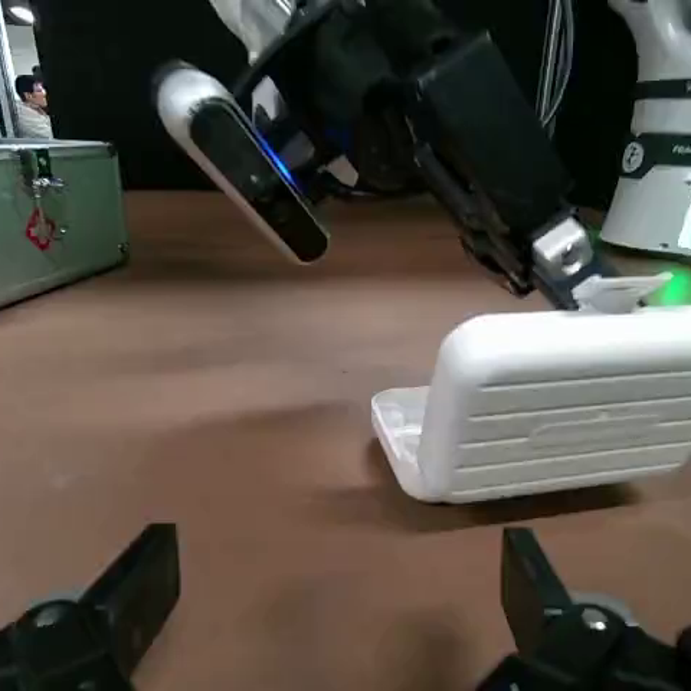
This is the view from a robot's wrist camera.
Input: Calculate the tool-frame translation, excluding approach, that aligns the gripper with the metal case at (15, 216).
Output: left 10.8 inches; up 4.8 inches
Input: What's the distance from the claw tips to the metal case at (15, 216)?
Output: 16.3 inches
